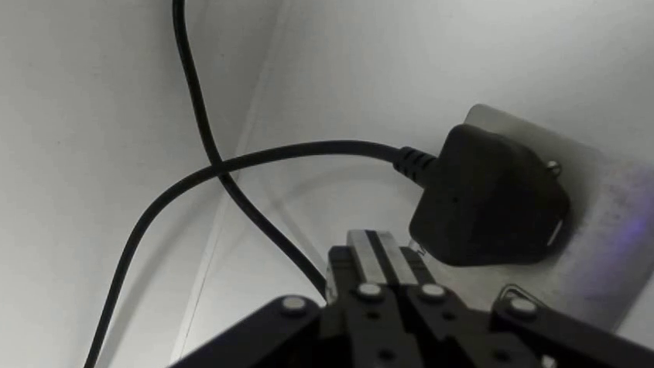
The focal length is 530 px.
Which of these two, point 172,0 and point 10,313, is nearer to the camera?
point 172,0

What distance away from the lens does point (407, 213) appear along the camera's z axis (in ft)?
0.819

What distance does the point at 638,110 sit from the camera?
0.595 ft

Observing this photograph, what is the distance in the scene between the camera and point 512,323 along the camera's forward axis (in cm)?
11.9

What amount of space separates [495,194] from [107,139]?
0.227 metres

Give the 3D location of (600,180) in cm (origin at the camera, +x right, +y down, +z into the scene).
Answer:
(8.9, -0.1, 18.7)

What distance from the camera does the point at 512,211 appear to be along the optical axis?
189 millimetres

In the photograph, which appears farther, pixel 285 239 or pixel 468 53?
pixel 285 239

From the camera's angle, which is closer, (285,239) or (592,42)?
(592,42)

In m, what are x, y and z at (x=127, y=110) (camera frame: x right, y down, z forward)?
(-0.120, -0.044, 0.309)

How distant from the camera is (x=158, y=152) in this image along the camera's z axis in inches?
13.07

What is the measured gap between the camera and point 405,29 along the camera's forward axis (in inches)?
10.29

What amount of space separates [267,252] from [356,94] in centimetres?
11.7

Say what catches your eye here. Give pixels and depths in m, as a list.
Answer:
- double socket [635,229]: 0.177 m

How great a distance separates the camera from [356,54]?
0.940 feet

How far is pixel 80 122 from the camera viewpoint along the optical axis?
296mm

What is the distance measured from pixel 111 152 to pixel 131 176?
22 millimetres

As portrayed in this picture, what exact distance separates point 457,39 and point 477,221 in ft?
0.292
